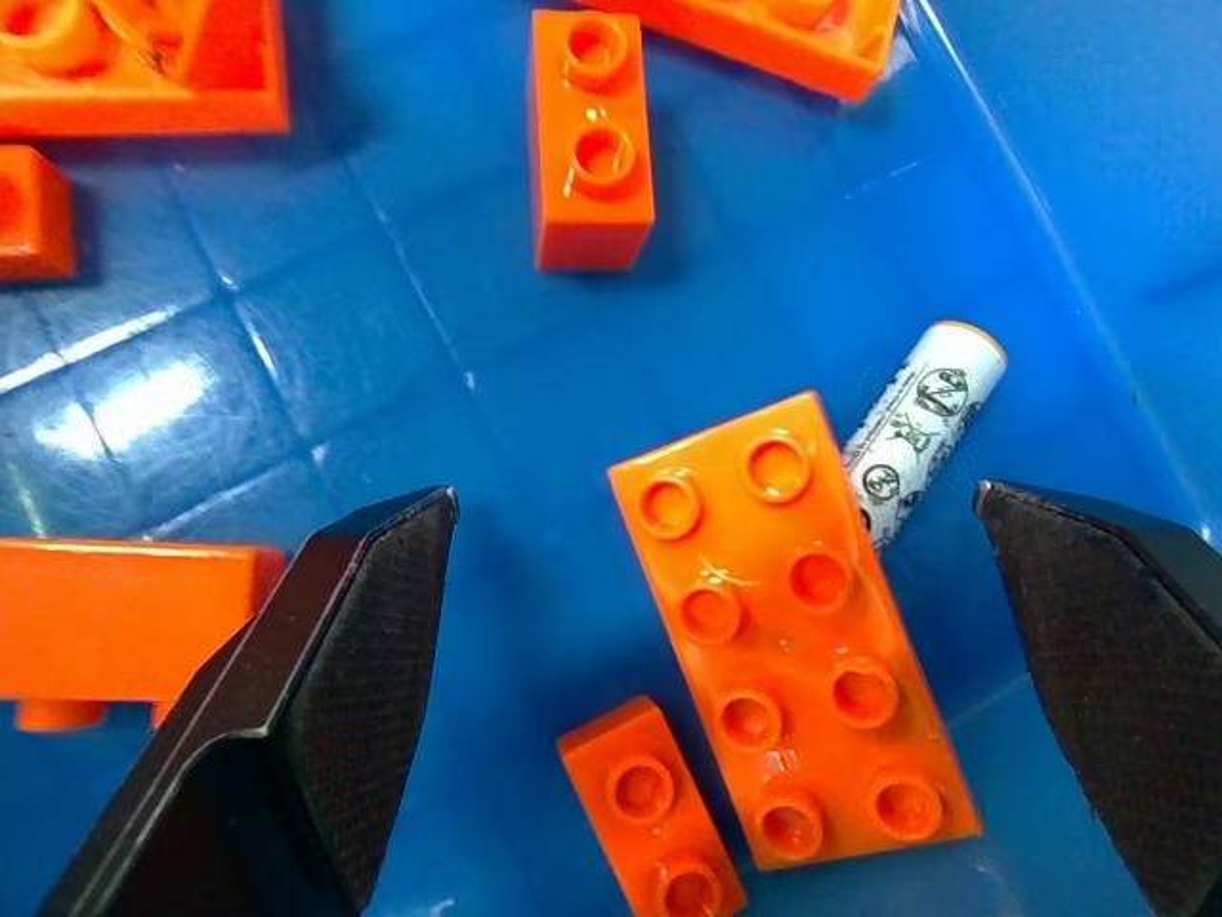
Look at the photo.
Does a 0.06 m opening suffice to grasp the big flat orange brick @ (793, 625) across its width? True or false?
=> True
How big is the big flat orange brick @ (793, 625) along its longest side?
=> 0.060 m
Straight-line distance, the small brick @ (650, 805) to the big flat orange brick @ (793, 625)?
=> 0.032 m
